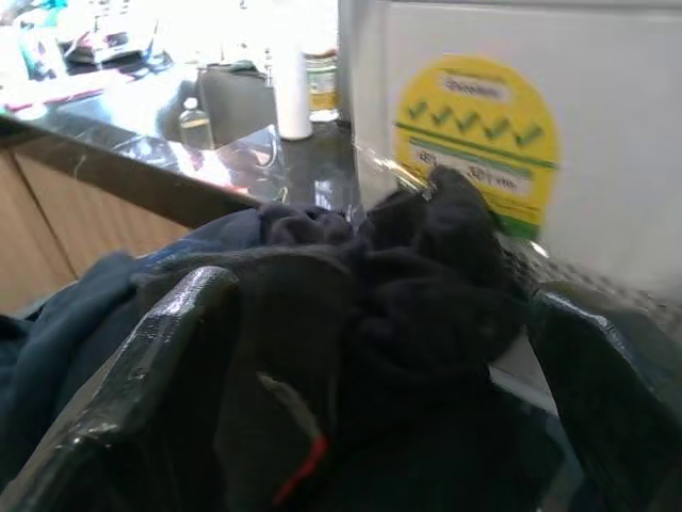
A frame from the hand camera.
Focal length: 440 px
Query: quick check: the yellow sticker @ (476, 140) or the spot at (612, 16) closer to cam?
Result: The spot at (612, 16).
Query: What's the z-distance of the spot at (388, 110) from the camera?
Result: Approximately 23.5 cm.
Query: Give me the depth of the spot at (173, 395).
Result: Roughly 6.3 cm.
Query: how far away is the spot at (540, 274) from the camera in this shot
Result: It's 20.9 cm away.
